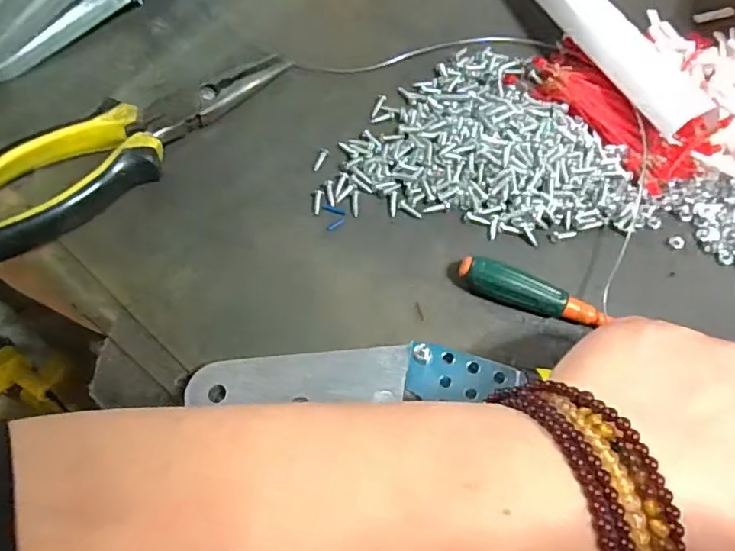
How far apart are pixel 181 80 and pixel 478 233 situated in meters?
0.189

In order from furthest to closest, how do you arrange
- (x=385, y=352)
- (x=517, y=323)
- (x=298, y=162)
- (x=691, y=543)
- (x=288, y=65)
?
1. (x=288, y=65)
2. (x=298, y=162)
3. (x=517, y=323)
4. (x=385, y=352)
5. (x=691, y=543)

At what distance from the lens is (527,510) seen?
139 millimetres

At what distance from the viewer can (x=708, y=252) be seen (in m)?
0.297

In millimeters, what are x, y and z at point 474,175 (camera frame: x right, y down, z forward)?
(55, -52, 298)

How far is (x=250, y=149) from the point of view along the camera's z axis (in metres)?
0.306

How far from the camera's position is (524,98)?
1.071ft

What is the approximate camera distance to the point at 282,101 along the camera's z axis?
1.056ft

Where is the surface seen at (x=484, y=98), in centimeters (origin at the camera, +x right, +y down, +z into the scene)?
(6.5, -9.9, 32.4)

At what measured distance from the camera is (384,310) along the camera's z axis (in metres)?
0.274

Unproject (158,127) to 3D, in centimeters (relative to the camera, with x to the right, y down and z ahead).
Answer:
(-11.3, -8.0, 29.5)

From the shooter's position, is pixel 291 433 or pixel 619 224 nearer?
pixel 291 433

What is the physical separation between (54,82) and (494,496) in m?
0.310

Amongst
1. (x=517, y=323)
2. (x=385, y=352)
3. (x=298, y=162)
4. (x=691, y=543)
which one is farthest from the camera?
(x=298, y=162)

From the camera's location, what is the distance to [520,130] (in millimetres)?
307

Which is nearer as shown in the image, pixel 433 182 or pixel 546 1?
pixel 433 182

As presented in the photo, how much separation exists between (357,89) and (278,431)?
235 millimetres

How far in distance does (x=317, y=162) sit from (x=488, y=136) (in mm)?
92

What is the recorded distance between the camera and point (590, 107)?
12.51 inches

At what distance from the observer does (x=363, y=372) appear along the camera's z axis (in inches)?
9.13

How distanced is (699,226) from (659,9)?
16.0cm

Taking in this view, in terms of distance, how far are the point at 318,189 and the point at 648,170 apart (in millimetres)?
173

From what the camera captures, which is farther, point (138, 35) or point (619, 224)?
point (138, 35)
